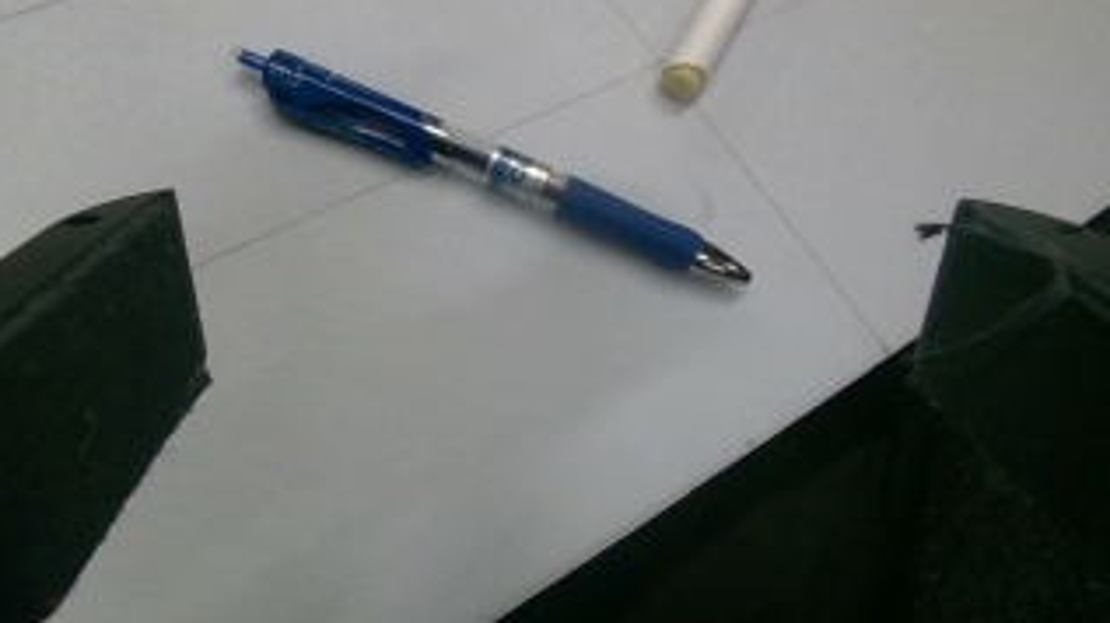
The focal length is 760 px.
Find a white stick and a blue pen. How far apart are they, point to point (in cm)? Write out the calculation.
White stick: pixel (716, 22), depth ≈ 22.8 cm
Blue pen: pixel (320, 99), depth ≈ 20.1 cm
Gap in the image plane ≈ 11.6 cm
Depth gap = 22.8 - 20.1 = 2.7 cm
Distance = sqrt(gap in the image plane^2 + depth gap^2) = sqrt(11.6^2 + 2.7^2) = 11.9 cm
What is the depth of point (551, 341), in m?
0.191
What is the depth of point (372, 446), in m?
0.174
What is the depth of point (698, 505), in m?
0.209
